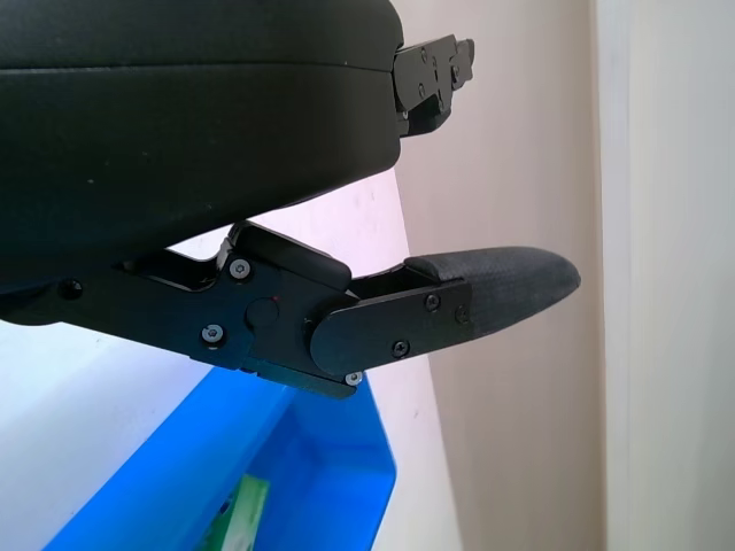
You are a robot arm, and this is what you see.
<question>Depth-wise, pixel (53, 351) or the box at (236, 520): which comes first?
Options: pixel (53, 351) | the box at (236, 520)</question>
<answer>pixel (53, 351)</answer>
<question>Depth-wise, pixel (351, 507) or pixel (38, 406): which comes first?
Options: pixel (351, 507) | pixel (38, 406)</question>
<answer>pixel (38, 406)</answer>
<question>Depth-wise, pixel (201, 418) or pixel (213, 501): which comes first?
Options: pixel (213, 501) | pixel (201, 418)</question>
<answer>pixel (213, 501)</answer>
